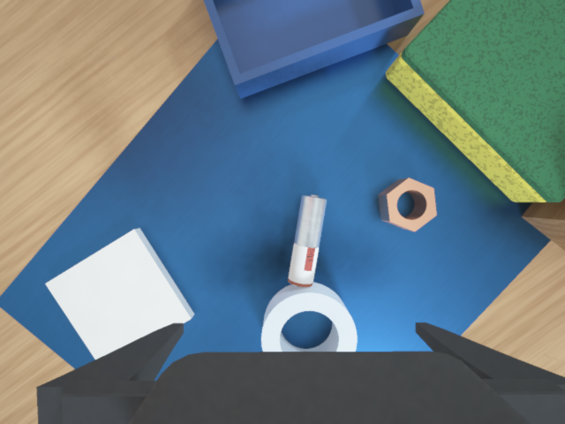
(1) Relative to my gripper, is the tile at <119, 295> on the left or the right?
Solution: Left.
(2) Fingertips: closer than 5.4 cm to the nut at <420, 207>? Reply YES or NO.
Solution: NO.
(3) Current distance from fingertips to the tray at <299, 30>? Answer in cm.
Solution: About 15.8 cm.
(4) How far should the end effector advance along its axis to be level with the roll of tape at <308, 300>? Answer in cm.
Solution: About 1.7 cm.
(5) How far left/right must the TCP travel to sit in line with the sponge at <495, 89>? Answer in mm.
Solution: 94 mm right.
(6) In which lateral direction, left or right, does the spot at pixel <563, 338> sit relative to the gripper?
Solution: Right.
